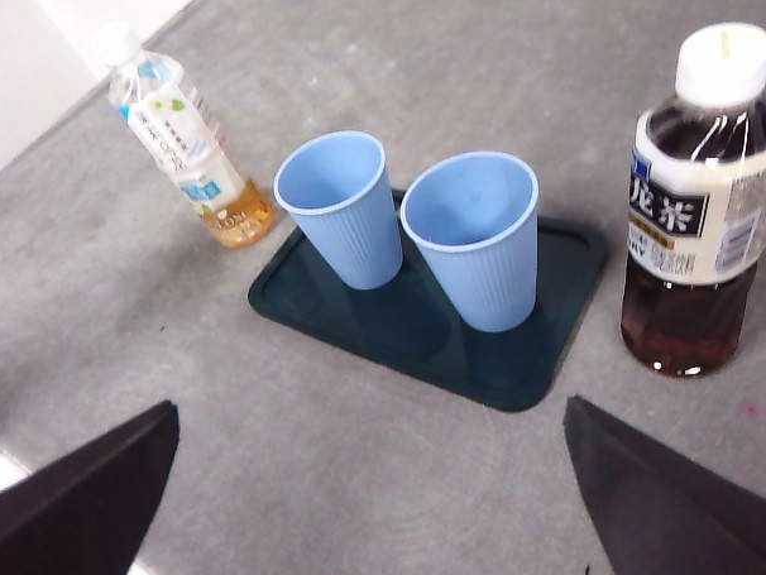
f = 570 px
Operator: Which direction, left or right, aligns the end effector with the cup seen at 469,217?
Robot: Easy: right.
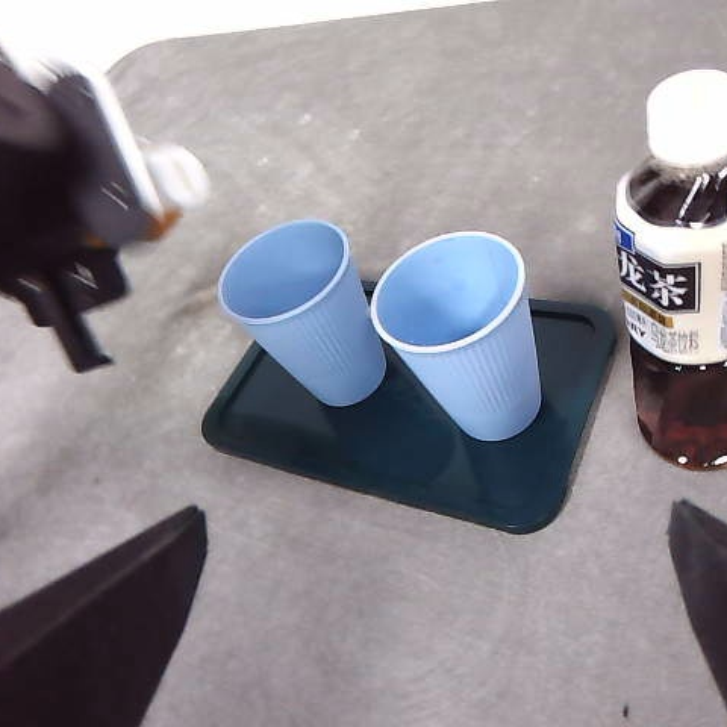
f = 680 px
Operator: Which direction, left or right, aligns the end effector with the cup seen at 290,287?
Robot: Easy: left.
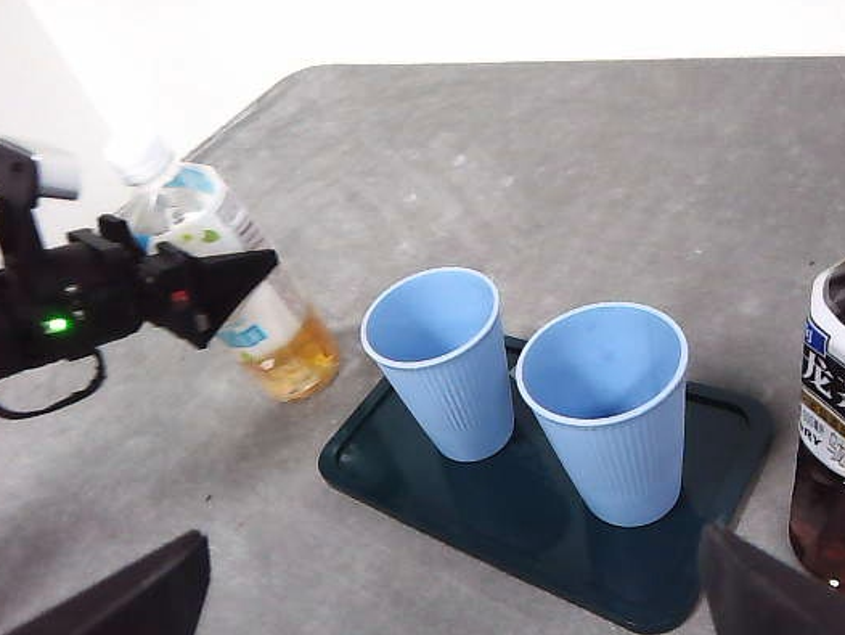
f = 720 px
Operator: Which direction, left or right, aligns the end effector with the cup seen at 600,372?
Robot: Easy: right.
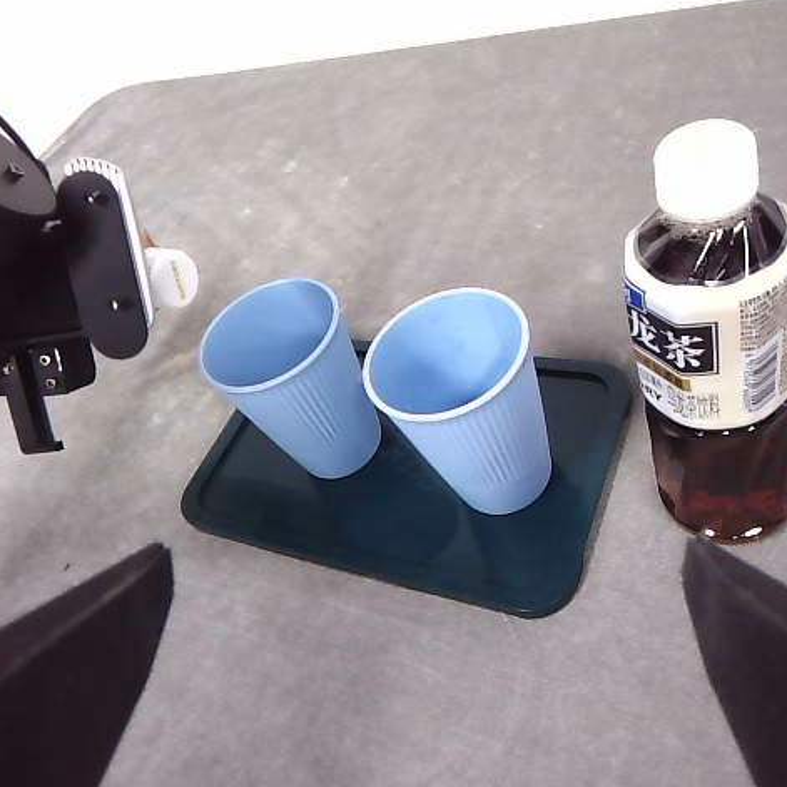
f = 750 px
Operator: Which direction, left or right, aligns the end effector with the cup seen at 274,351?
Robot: Easy: left.
